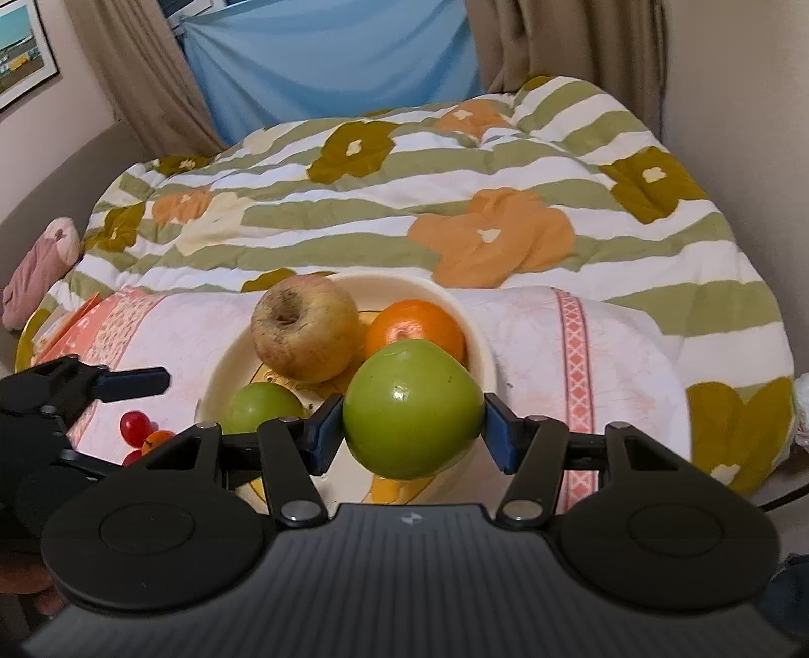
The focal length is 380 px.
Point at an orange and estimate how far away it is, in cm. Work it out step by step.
Pixel: (408, 318)
Edge pixels: (368, 328), (462, 332)
Apparent span = sqrt((462 - 368)^2 + (332 - 328)^2) = 94 px
Physical span: about 5.7 cm
Distance from the camera = focal length * physical span / apparent span = 380 * 5.7 / 94 = 23.0 cm
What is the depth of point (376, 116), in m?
1.089
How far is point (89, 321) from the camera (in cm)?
40.5
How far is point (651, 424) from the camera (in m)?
0.175
